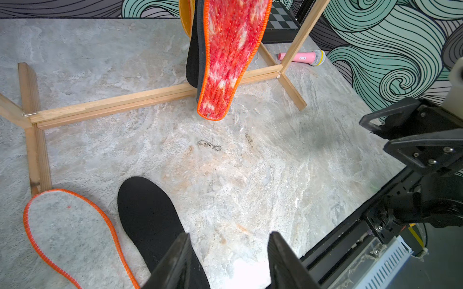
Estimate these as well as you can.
Would pushing the pale orange-edged insole at 67,232 to the right, as seen from the camera, move it toward the black insole at 148,212? Answer in JSON.
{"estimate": "yes"}
Which border of the image, right or left, is nearer to the black insole at 148,212? Answer in JSON.
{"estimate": "left"}
Relative to the gripper, which way, left or right in the camera view, is the pale orange-edged insole at 67,232's sideways misalignment? Answer in JSON.
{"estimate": "left"}
